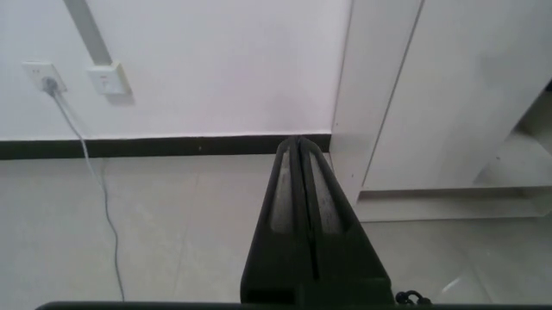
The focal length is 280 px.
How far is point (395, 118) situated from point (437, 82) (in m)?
0.060

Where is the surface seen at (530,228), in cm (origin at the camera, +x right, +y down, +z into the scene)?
(49.6, 13.7, 53.5)

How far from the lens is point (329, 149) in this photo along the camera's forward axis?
0.648 m

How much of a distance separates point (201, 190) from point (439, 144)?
436mm

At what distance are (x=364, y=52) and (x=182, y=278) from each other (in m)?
0.461

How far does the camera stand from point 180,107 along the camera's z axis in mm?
560

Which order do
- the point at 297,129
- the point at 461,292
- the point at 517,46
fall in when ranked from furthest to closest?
the point at 297,129, the point at 461,292, the point at 517,46

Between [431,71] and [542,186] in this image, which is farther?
[542,186]

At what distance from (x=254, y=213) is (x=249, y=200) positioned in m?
0.033

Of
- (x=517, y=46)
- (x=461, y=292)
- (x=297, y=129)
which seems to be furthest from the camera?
(x=297, y=129)

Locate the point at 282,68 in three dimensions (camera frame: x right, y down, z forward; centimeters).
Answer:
(1.4, -16.6, 51.6)

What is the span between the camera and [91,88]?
20.58 inches

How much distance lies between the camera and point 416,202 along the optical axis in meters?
0.536

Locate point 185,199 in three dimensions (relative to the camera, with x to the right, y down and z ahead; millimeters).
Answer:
(-182, 83, 568)

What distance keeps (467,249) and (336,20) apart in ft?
1.539

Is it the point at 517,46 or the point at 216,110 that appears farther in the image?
the point at 216,110

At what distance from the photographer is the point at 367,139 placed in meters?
0.406

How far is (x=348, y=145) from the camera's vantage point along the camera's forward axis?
0.497m

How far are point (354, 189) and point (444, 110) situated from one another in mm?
191

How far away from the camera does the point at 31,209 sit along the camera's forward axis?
0.554m

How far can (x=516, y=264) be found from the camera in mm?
487

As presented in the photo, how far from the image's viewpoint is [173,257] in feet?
1.613
